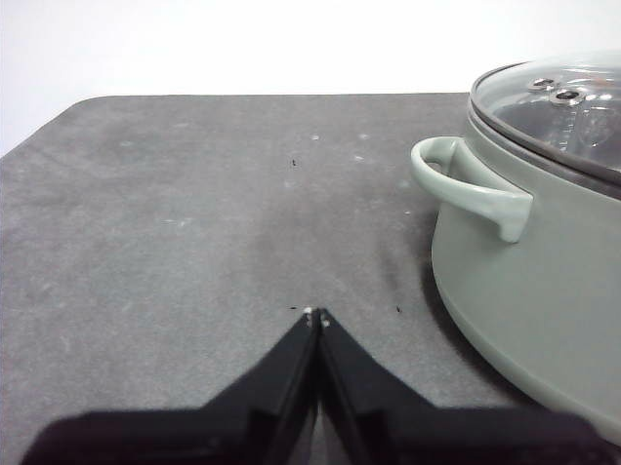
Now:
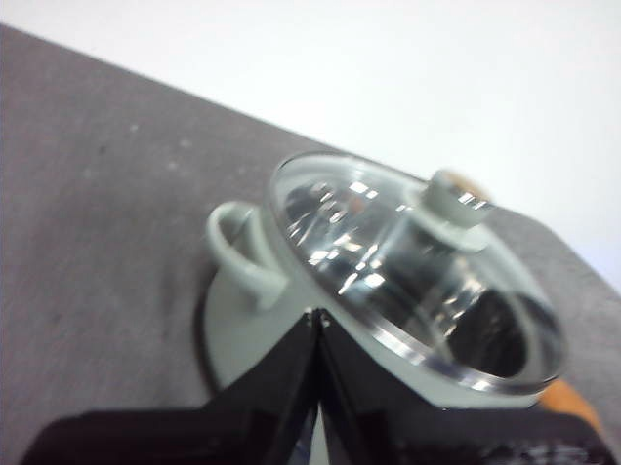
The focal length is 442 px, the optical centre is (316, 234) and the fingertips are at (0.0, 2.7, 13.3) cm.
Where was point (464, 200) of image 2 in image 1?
out of view
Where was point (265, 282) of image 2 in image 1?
[502, 203]
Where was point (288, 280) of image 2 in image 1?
[534, 195]
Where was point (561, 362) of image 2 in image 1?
out of view
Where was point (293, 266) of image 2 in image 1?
[536, 174]
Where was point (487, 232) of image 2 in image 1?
out of view
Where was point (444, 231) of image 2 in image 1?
out of view
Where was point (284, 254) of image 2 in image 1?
[518, 167]
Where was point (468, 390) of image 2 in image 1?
out of view
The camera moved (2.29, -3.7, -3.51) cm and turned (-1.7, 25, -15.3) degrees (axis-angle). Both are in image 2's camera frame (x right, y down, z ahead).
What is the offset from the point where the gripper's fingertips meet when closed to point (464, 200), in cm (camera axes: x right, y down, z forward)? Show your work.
Match in image 1: out of view, so can't triangulate
Estimated depth ≈ 28.3 cm
Right of the camera = (x - centre x) × depth / focal length = (464 - 316) × 28.3 / 442 = 9.5 cm
Down from the camera = (y - centre y) × depth / focal length = (200 - 234) × 28.3 / 442 = -2.2 cm
Offset = (right, down, depth) - fingertips = (9.5, -2.2, 28.3) - (0.0, 2.7, 13.3) = (9.5, -4.9, 15.0) cm
Between the fingers? no
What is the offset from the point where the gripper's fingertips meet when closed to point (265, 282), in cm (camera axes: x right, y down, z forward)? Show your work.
Match in image 1: (502, 203)
Lens distortion: small
Corrected for the turn = (502, 203) rotated by (1.7, -25, 15.3) degrees = (304, 214)
Parallax in y = 214 - 282 = -68 px
Pixels from centre = 214 - 234 = -20 px
Depth = (focal length × move down - pixels from centre × move ahead) / parallax = (442 × (-3.7) - (-20) × (-3.51)) / (-68) = (-1635.4 - 70.2) / (-68) = -1705.6 / (-68) = 25.1 cm
Right of the camera = (x - centre x) × depth / focal length = (265 - 316) × 25.1 / 442 = -2.9 cm
Down from the camera = (y - centre y) × depth / focal length = (282 - 234) × 25.1 / 442 = 2.7 cm
Offset = (right, down, depth) - fingertips = (-2.9, 2.7, 25.1) - (0.0, 2.7, 13.3) = (-2.9, 0.0, 11.8) cm
Between the fingers? no
